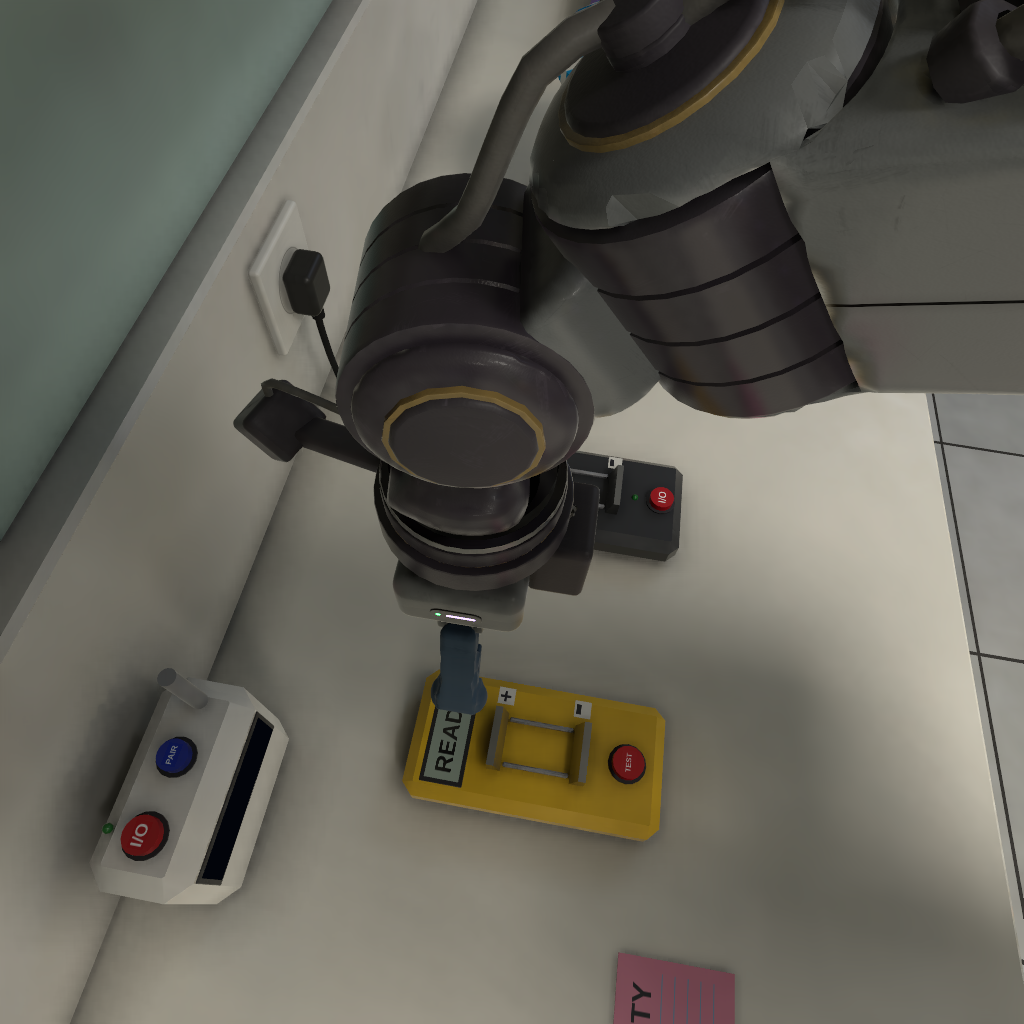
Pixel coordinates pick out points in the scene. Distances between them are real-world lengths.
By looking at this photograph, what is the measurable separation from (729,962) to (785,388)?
17.93 inches

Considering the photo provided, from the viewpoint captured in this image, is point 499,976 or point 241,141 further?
point 241,141

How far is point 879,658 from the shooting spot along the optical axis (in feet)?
1.84

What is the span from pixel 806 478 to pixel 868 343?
56.0cm

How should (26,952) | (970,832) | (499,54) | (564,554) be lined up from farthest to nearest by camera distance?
(499,54) → (970,832) → (26,952) → (564,554)

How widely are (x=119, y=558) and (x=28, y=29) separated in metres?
0.26

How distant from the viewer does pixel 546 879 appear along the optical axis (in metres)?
0.47

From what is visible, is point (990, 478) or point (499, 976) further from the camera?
point (990, 478)

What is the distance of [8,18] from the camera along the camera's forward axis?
0.30 meters

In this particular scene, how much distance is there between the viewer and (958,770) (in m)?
0.52

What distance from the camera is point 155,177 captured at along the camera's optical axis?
0.41 metres

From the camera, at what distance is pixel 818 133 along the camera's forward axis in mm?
98

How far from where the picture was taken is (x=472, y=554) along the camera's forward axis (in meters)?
0.22

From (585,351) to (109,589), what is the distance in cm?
35.0

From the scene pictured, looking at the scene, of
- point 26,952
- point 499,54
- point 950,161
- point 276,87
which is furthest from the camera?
point 499,54

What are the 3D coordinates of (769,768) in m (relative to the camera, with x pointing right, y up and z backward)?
(0.193, -0.192, -0.514)

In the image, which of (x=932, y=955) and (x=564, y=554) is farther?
(x=932, y=955)

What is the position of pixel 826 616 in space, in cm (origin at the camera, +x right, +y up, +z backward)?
(26.4, -8.8, -57.6)

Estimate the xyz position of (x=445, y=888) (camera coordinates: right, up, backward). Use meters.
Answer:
(-0.045, -0.256, -0.466)

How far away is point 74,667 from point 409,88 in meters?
0.72

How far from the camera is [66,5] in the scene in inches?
12.79

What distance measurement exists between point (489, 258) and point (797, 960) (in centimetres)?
50.4

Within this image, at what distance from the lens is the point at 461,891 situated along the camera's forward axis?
1.529 ft
